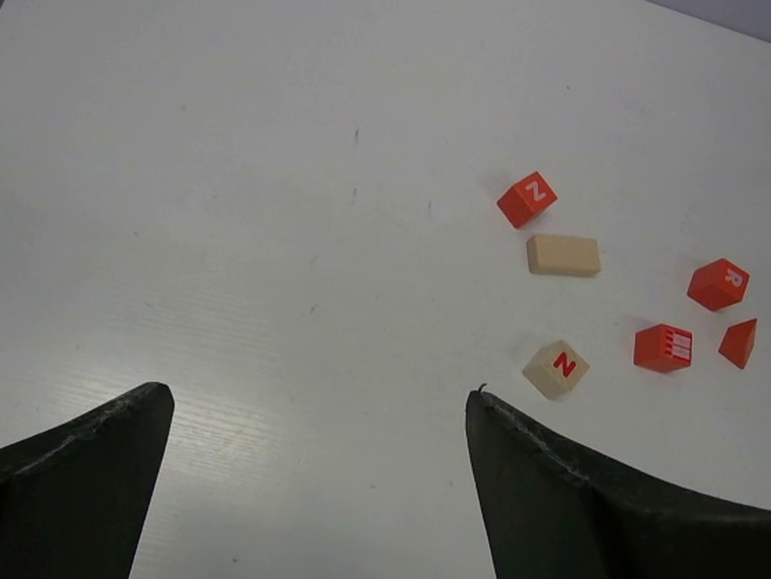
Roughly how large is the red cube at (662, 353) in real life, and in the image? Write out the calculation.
Actual size ≈ 3.8 cm
Edges: (661, 371), (665, 325)
Size in pixels = sqrt((665 - 661)^2 + (371 - 325)^2) = 46 px
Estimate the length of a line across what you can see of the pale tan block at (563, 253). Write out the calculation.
Actual size ≈ 3.2 cm
Edges: (563, 236), (563, 274)
Size in pixels = 274 - 236 = 38 px
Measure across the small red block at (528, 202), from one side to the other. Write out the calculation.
Actual size ≈ 2.9 cm
Edges: (515, 185), (537, 214)
Size in pixels = sqrt((537 - 515)^2 + (214 - 185)^2) = 36 px
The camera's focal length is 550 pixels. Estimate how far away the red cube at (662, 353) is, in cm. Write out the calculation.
Distance = focal length * actual size / size in pixels = 550 * 3.8 / 46 = 45.4 cm
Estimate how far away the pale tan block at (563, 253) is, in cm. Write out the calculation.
Distance = focal length * actual size / size in pixels = 550 * 3.2 / 38 = 46.3 cm
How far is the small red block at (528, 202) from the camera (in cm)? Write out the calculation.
Distance = focal length * actual size / size in pixels = 550 * 2.9 / 36 = 44.3 cm
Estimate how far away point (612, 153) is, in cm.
50.5
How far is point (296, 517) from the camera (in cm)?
36.8
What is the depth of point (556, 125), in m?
0.501
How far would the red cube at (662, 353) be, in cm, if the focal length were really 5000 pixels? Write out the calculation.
Distance = focal length * actual size / size in pixels = 5000 * 3.8 / 46 = 413.0 cm
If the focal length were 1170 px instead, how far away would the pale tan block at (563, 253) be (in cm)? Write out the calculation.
Distance = focal length * actual size / size in pixels = 1170 * 3.2 / 38 = 98.5 cm
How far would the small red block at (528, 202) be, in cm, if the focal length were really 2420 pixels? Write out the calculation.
Distance = focal length * actual size / size in pixels = 2420 * 2.9 / 36 = 194.9 cm
